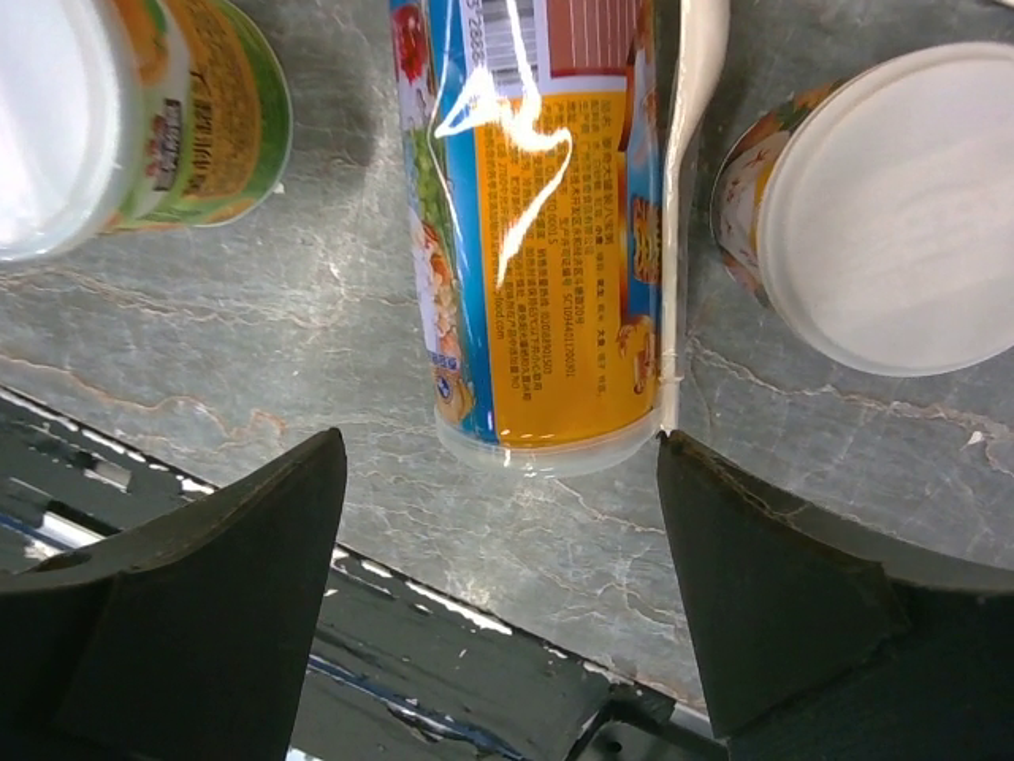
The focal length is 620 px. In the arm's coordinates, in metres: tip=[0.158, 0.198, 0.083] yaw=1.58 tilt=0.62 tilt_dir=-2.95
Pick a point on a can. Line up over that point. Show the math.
Can: pixel (529, 126)
Where the gripper would land: (504, 438)
Offset right in the image ≈ 0.007 m
Offset up in the image ≈ 0.074 m
Image right, in the arm's axes = (cos(yaw), sin(yaw)) = (cos(1.58), sin(1.58)) = (-0.009, 1.000)
Image up, in the arm's axes = (-sin(yaw), cos(yaw)) = (-1.000, -0.009)
Move = offset right · image right + offset up · image up = 0.007 · (-0.009, 1.000) + 0.074 · (-1.000, -0.009) = (-0.074, 0.006) m
Target = tip + move = (0.158, 0.198) + (-0.074, 0.006) = (0.084, 0.204) m
Length of the move = √((-0.074)² + 0.006²) = 0.074 m
Lined up to begin with (within 0.02 m)? 0.074 ≥ 0.02, so no
